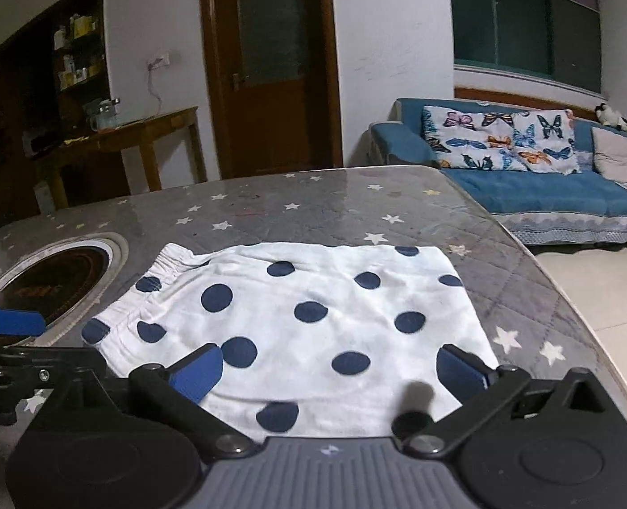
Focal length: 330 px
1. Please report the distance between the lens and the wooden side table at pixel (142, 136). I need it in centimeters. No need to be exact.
Roughly 139 centimetres
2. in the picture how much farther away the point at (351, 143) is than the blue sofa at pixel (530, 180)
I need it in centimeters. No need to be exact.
Roughly 64 centimetres
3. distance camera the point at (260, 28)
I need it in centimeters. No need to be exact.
Roughly 194 centimetres
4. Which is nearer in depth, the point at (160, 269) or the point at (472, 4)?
The point at (160, 269)
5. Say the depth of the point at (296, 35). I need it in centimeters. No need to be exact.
Roughly 197 centimetres
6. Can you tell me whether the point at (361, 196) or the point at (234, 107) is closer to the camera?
The point at (361, 196)
